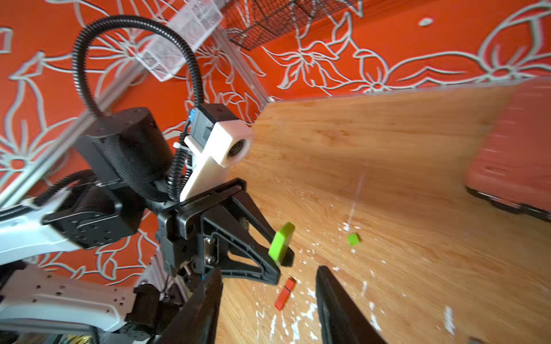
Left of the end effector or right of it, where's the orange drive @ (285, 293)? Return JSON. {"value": "right"}
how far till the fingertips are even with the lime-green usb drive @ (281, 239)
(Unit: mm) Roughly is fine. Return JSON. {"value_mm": 64}
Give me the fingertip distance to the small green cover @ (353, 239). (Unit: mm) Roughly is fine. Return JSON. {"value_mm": 322}
